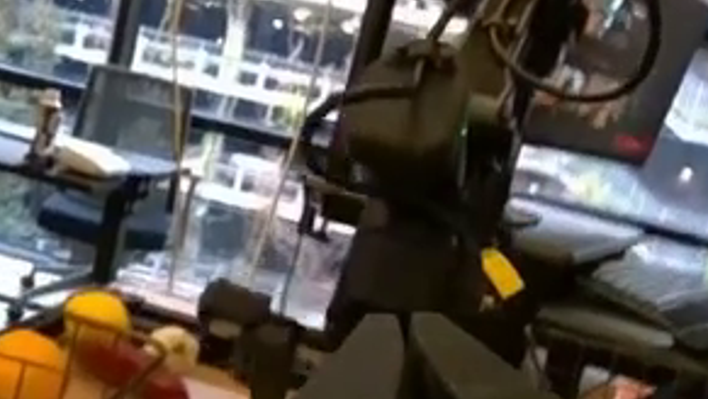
Between point [482, 144] and point [597, 47], which is at greater depth?

point [597, 47]

which of point [366, 261] and point [178, 315] does the camera see from farther away

point [178, 315]

Depth reading at point [548, 8]? (Unit: centimeters)

58.3

how far away is point [100, 27] from the camera in this shot
(Unit: centimeters)

338.0

Give the 3D distance separating point [482, 144] and point [178, 315]. (Unit: centimeters)

49.7

Does point [599, 295] lie beyond 80cm of the camera? Return a boolean.

True

